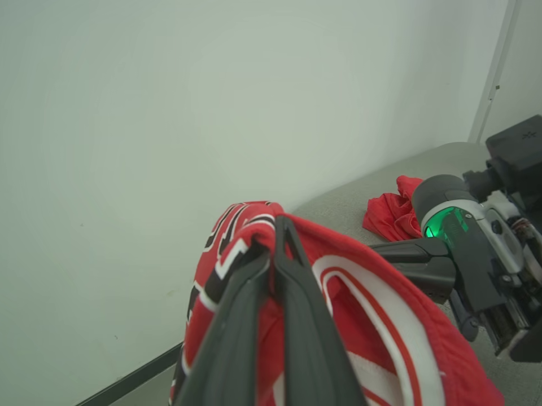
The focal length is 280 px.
Quick one: how much further out is the spot at pixel (371, 204) than the spot at pixel (1, 29) (centimeters)? Format: JSON
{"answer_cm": 25.4}
Q: distance between the spot at pixel (182, 186) and the spot at pixel (1, 29) (centimeters)? Format: JSON
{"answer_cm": 30.5}
Tell me the distance between the spot at pixel (463, 67) and the spot at pixel (426, 73). Measure in centimeters. Format: JSON
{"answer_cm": 33.9}
Identify whichever of the spot at pixel (182, 186) and the spot at pixel (132, 69) lies farther from the camera. Format: JSON
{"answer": "spot at pixel (182, 186)"}
Looking at this photo, is the spot at pixel (463, 67) farther from the camera than the spot at pixel (300, 111)? Format: JSON
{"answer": true}
Along the viewing direction, how far away is the spot at pixel (426, 73) (centimeters)? Format: JSON
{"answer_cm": 93.9}
